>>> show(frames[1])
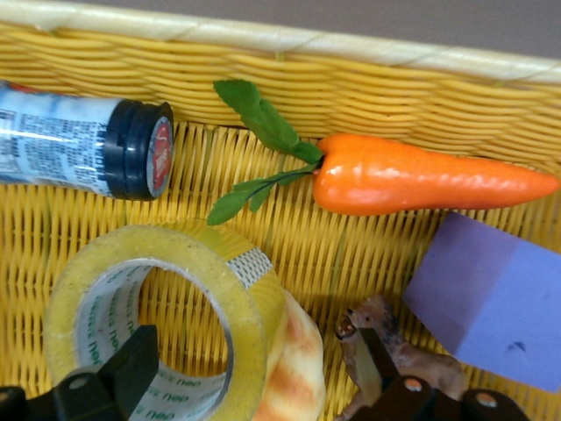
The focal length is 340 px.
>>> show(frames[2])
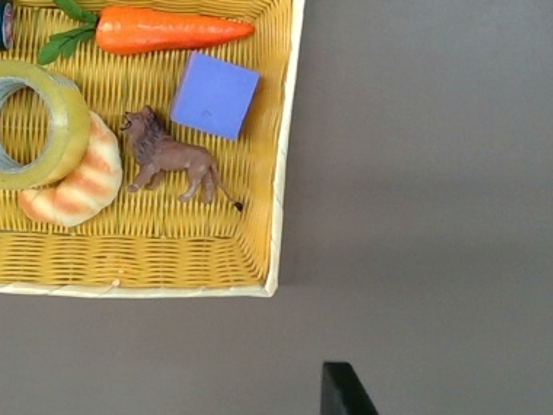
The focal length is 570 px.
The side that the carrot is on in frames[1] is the right.
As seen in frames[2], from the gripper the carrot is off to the left.
